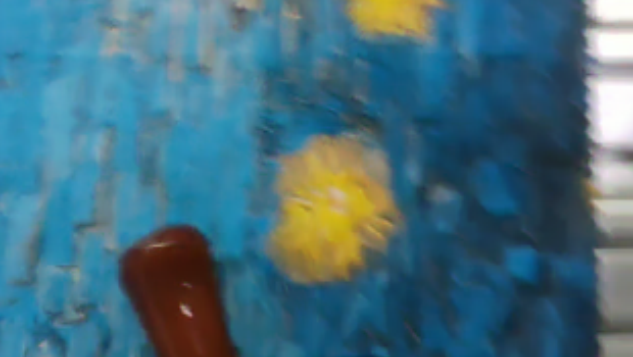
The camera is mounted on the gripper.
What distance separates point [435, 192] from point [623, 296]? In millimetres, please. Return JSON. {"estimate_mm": 98}
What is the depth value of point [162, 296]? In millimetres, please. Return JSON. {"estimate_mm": 384}
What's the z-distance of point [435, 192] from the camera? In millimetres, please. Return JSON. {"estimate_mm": 427}
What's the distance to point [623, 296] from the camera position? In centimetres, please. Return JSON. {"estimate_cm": 43.1}
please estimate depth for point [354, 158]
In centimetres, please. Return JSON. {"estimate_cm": 42.5}
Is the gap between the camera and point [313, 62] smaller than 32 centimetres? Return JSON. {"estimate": false}
